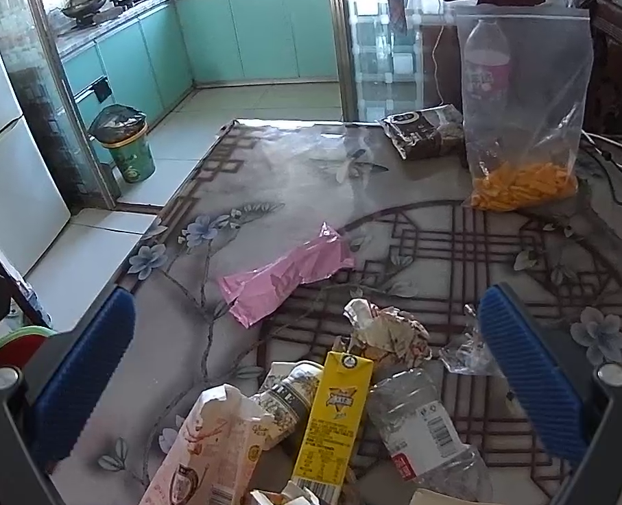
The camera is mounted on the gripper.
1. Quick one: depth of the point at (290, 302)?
48.2 centimetres.
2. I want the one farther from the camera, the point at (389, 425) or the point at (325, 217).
The point at (325, 217).
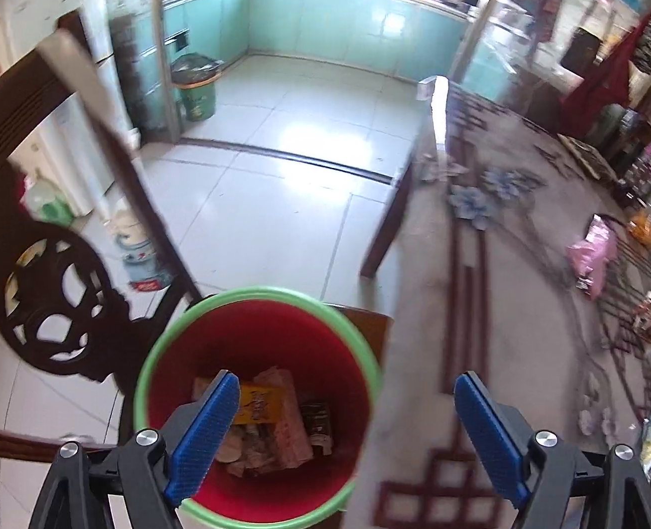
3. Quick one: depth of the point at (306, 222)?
122.5 centimetres.
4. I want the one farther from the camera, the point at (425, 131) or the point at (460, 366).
The point at (425, 131).
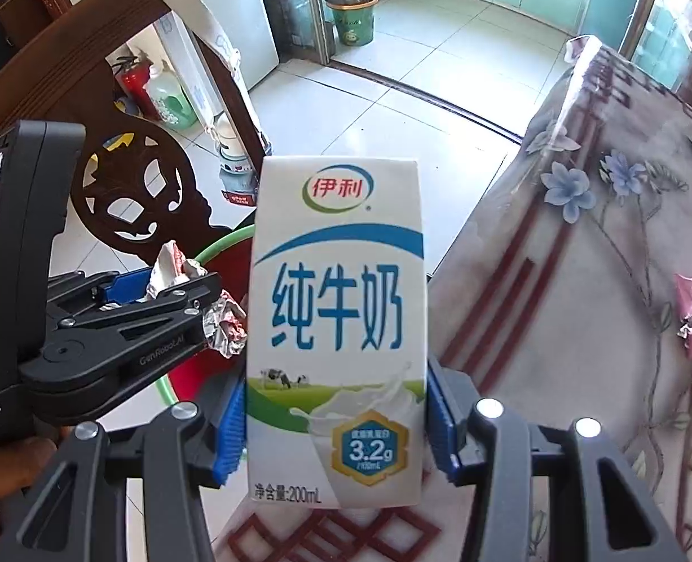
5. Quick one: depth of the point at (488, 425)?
7.3 centimetres.
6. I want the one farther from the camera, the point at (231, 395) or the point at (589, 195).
The point at (589, 195).
